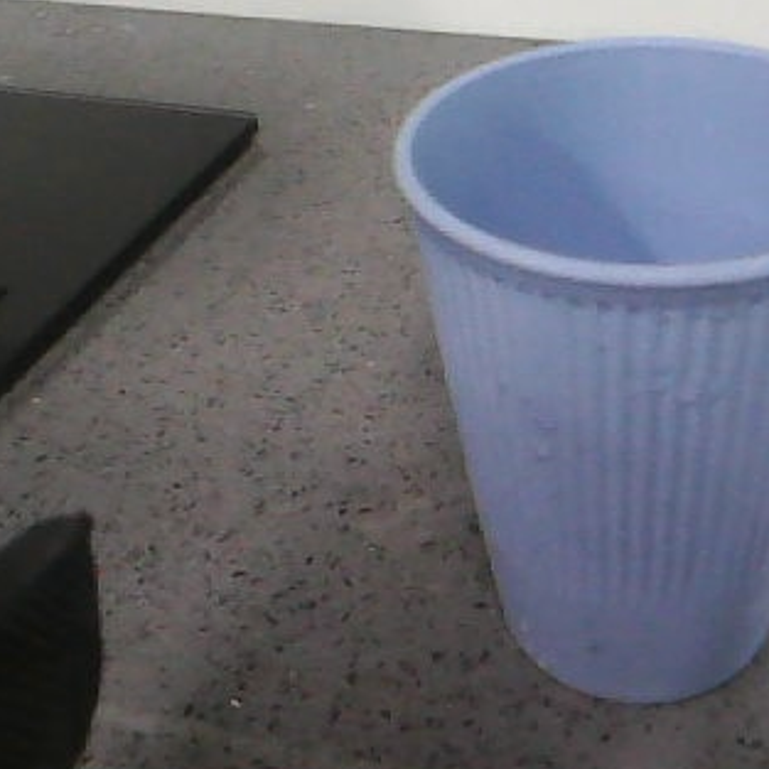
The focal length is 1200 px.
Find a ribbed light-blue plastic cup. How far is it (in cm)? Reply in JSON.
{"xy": [654, 214], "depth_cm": 23.8}
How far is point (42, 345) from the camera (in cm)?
33.1
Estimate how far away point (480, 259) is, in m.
0.172
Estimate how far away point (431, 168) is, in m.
0.204
